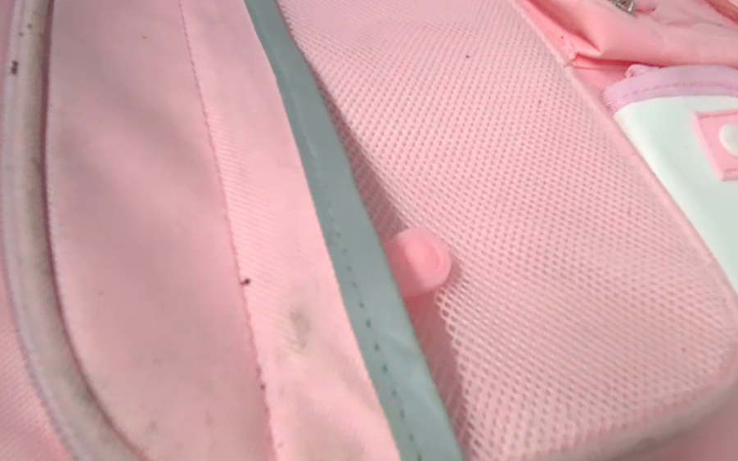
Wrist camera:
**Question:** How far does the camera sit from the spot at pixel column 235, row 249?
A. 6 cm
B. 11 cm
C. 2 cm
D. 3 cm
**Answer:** B. 11 cm

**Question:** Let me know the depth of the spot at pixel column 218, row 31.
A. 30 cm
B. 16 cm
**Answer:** B. 16 cm

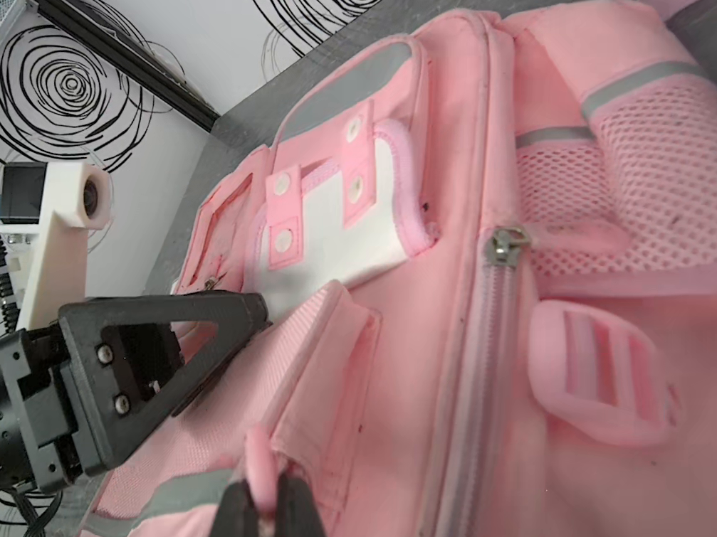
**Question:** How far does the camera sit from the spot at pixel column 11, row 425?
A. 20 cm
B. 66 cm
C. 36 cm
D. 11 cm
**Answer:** A. 20 cm

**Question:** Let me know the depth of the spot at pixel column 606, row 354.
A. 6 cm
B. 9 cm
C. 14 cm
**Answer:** C. 14 cm

